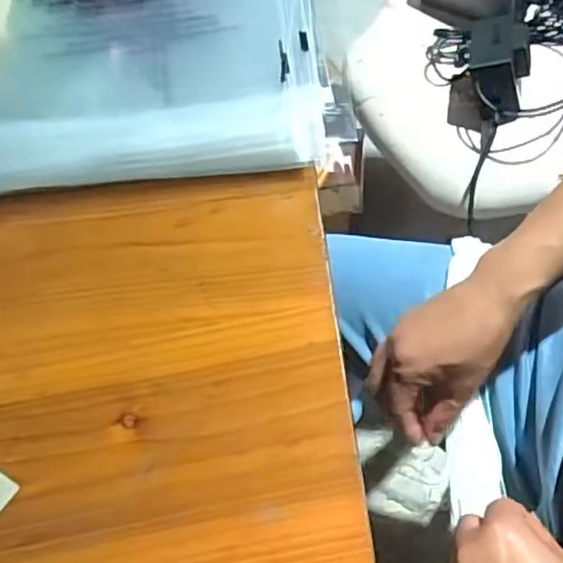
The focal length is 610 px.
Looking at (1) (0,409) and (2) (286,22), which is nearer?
(1) (0,409)

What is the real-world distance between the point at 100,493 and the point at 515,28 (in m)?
0.583

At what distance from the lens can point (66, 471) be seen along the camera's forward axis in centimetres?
31.7

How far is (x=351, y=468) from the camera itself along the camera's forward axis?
292mm

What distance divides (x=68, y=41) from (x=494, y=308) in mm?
305

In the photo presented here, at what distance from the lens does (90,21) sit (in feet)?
1.336

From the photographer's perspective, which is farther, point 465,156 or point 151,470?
point 465,156

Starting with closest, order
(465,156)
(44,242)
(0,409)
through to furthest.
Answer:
(0,409)
(44,242)
(465,156)

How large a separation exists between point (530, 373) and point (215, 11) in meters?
0.336

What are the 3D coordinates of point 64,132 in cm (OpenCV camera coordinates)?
(-11.3, -7.9, 37.3)

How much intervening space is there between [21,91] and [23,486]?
220 mm

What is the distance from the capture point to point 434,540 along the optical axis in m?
0.916

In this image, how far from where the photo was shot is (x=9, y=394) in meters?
0.339

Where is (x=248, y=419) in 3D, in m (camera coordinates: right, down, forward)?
(-0.014, 0.071, 0.312)

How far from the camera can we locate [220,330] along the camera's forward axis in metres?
0.334

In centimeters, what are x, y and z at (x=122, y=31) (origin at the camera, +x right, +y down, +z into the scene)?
(-8.8, -14.6, 40.0)

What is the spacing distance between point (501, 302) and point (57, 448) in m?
0.267

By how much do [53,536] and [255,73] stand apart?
0.265 metres

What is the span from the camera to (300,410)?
30.8 cm

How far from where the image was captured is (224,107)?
36.5 cm

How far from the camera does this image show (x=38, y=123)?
37.9 centimetres

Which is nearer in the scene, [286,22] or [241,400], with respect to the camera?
[241,400]

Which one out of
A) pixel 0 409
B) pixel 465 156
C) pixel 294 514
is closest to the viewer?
pixel 294 514
